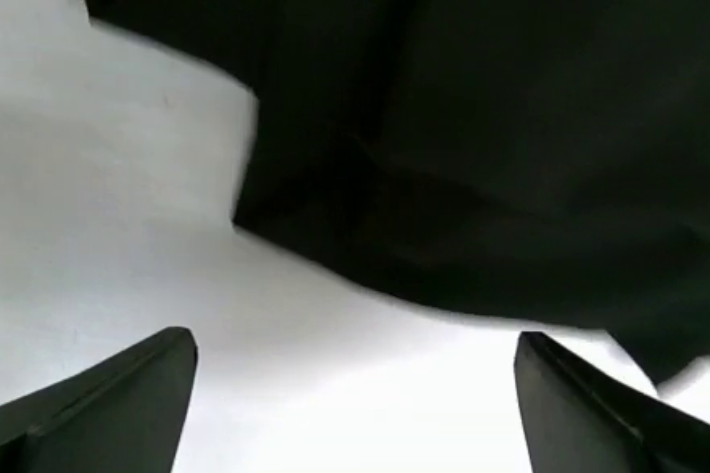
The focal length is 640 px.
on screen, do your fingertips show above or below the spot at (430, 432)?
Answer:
Above.
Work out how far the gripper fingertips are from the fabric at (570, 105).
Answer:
7.4 centimetres.
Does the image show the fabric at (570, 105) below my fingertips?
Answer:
No.
